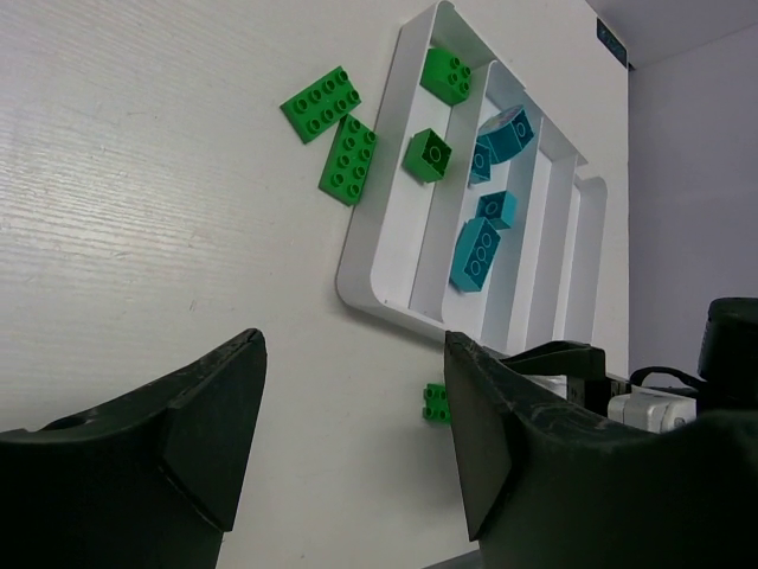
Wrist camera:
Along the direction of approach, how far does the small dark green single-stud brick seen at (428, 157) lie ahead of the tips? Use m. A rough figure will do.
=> 0.25 metres
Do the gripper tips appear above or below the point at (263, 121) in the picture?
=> below
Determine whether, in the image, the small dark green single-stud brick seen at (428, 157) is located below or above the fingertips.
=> above
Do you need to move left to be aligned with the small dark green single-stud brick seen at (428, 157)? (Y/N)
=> N
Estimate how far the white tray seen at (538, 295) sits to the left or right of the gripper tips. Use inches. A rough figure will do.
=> 8 inches to the right
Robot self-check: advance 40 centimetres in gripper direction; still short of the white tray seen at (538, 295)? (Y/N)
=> N
